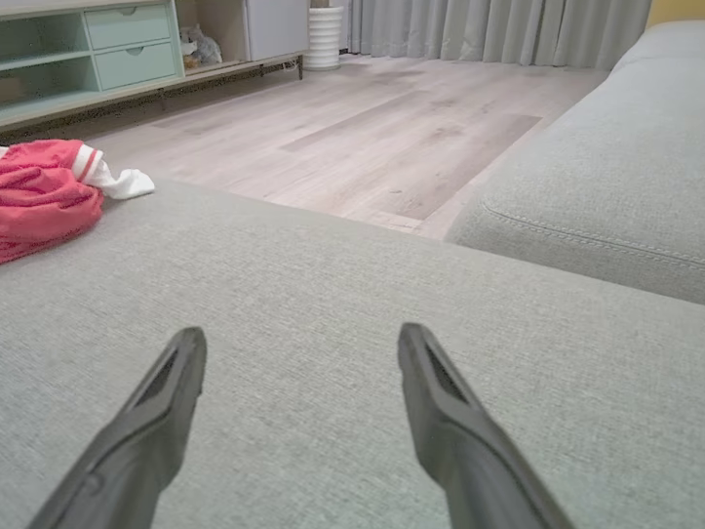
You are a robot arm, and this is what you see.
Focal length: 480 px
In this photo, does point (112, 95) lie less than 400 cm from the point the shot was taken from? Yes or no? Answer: yes
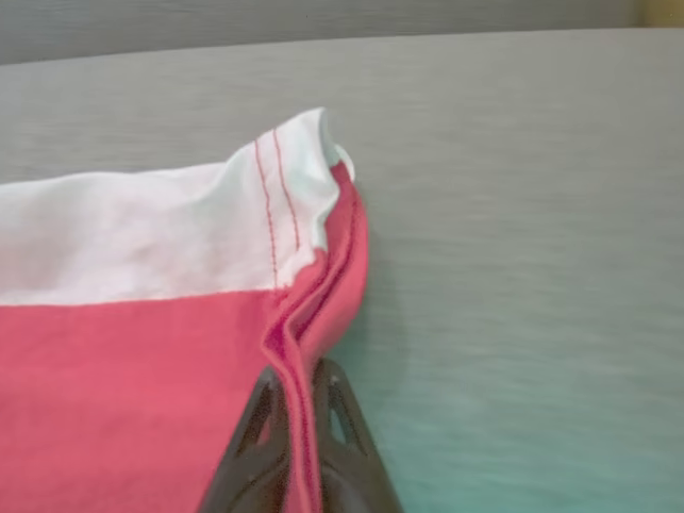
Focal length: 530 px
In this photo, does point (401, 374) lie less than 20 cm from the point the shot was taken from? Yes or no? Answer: yes
